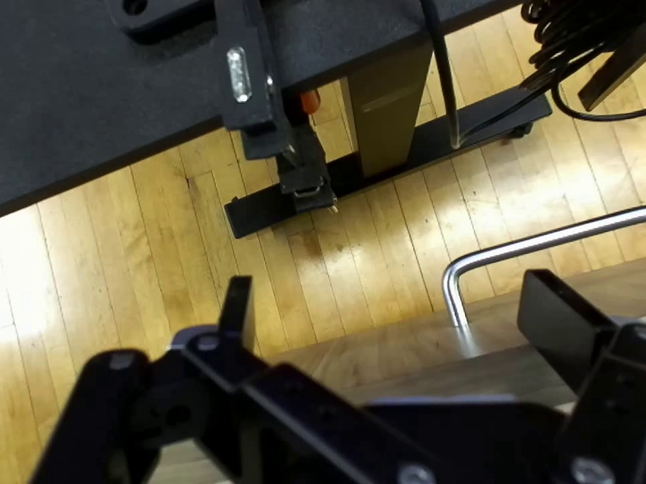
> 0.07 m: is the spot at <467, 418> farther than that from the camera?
Yes.
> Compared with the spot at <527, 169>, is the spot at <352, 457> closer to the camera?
Yes.
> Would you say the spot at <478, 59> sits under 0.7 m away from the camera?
No.
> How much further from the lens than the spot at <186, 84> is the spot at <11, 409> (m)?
0.872 m.
